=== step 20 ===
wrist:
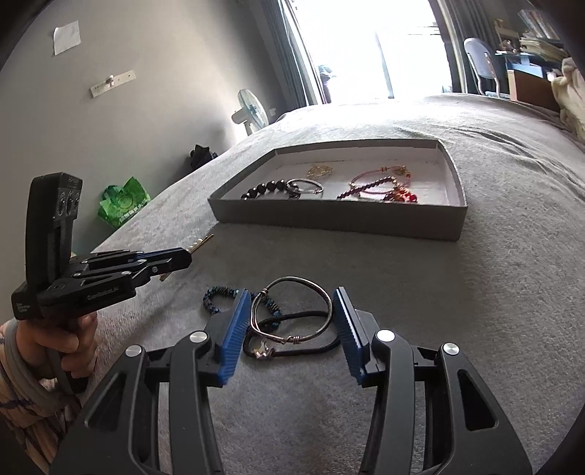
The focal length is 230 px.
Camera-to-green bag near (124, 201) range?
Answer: approx. 1065 millimeters
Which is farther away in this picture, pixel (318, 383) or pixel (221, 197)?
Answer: pixel (221, 197)
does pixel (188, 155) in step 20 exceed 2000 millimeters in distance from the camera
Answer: no
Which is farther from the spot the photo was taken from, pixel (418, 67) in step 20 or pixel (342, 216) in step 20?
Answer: pixel (418, 67) in step 20
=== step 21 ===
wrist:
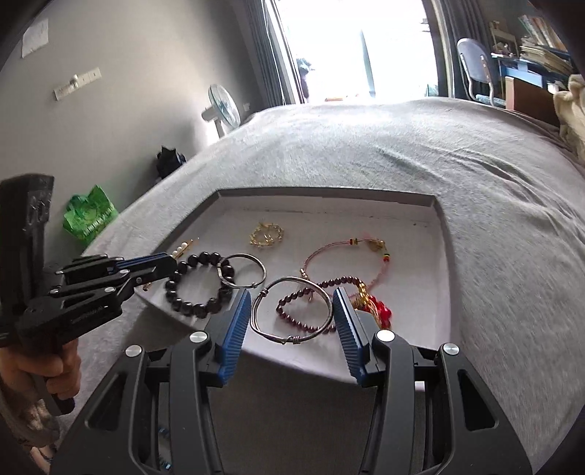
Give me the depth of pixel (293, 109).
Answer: approx. 820 millimeters
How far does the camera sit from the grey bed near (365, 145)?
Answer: approx. 410 millimeters
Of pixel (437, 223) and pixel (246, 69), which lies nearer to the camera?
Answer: pixel (437, 223)
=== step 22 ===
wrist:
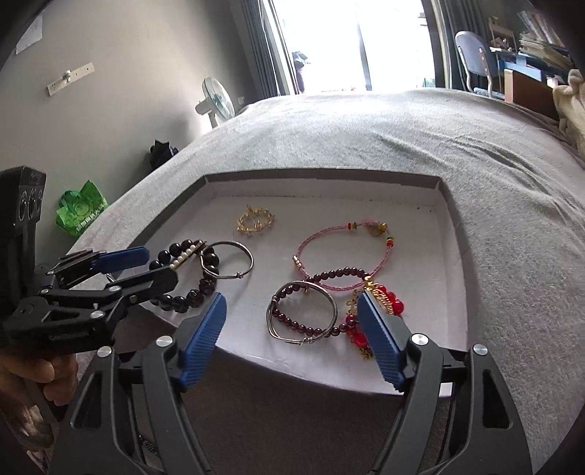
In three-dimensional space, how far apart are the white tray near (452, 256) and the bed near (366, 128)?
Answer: approx. 350 millimeters
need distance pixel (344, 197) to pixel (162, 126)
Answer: approx. 1659 millimeters
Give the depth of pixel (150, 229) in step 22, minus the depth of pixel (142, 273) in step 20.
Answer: 71 millimeters
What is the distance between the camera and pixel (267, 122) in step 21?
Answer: approx. 755 millimeters
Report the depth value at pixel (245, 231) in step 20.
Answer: approx. 257 millimeters
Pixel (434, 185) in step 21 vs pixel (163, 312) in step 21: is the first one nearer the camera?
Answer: no
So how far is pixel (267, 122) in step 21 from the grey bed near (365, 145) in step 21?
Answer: approx. 486 millimeters
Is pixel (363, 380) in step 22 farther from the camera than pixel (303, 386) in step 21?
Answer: no
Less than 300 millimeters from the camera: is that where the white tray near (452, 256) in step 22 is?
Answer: yes
